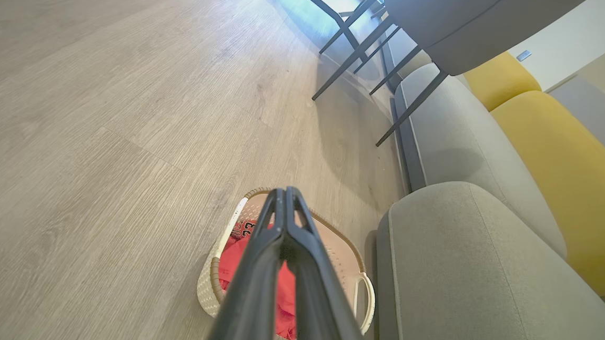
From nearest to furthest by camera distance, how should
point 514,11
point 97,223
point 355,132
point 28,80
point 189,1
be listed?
point 97,223, point 28,80, point 514,11, point 189,1, point 355,132

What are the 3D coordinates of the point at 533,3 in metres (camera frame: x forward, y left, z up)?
(0.703, -0.660, 0.476)

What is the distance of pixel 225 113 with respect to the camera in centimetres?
73.6

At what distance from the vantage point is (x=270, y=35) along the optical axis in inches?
45.28

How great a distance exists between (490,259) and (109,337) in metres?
0.674

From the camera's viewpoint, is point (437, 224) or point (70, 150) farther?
point (437, 224)

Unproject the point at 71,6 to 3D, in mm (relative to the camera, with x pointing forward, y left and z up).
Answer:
(600, 604, 430)

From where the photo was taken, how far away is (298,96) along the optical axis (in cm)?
102.6

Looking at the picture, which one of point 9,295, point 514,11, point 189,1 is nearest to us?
point 9,295

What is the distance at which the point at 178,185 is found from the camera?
539mm

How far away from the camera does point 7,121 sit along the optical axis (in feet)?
1.329

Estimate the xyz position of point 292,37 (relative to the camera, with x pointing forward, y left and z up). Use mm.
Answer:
(1284, 51, 682)

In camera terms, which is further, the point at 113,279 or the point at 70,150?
the point at 70,150

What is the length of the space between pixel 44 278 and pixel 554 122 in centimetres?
219.2

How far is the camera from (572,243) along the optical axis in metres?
1.119

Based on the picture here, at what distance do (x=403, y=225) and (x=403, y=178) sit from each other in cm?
55.6

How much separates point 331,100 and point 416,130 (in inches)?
18.21

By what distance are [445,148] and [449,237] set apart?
24.36 inches

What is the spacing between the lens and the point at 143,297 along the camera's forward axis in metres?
0.405

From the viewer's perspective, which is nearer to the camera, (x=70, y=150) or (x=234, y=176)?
(x=70, y=150)

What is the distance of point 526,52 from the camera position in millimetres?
2260

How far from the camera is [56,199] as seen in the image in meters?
0.395

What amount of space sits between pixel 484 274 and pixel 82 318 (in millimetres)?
683
